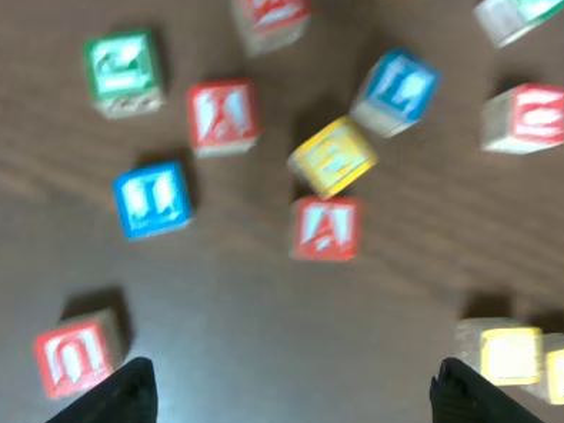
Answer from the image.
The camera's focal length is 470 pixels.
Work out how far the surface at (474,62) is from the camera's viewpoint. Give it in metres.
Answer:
About 0.281 metres.
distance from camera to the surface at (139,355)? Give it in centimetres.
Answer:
About 25.1 centimetres.
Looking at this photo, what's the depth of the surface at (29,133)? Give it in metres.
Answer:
About 0.250 metres.
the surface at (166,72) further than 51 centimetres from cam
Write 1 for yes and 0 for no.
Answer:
0
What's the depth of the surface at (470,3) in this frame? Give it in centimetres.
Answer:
About 28.3 centimetres.
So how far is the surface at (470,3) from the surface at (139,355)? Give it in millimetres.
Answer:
About 283 millimetres.
